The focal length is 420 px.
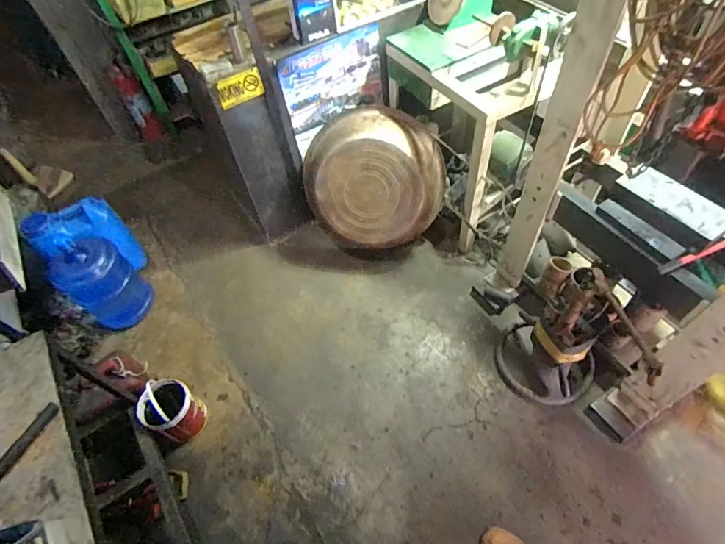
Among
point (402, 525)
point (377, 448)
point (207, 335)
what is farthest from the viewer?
point (207, 335)

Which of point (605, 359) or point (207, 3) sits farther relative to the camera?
point (207, 3)

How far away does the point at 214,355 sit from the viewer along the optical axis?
1760 mm

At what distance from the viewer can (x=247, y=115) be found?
5.579 ft

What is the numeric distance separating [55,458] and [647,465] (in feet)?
5.746

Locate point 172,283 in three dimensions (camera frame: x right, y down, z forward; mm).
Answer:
(-894, 55, 2000)

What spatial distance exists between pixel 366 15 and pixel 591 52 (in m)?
0.932

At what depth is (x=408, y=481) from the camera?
1462 millimetres

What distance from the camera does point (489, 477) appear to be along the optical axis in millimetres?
1446

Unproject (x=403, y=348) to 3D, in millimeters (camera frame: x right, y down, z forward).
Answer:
(174, 321, 1758)

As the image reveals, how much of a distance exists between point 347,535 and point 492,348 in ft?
2.870

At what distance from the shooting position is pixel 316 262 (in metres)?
2.043

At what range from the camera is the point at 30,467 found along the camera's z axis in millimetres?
886

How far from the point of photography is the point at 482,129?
59.34 inches

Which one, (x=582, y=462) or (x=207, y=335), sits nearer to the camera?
(x=582, y=462)

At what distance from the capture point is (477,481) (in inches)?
56.68

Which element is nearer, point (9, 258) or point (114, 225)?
point (9, 258)

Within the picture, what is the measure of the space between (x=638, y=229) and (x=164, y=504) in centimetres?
165.5

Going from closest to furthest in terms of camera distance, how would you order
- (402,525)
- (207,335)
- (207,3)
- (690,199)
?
(690,199) < (402,525) < (207,335) < (207,3)

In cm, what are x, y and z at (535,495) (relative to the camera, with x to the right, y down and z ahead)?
(59.1, 76.3, 141.5)

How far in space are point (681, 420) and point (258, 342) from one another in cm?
165.8

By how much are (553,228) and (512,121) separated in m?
0.489

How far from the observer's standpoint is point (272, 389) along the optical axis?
5.392ft
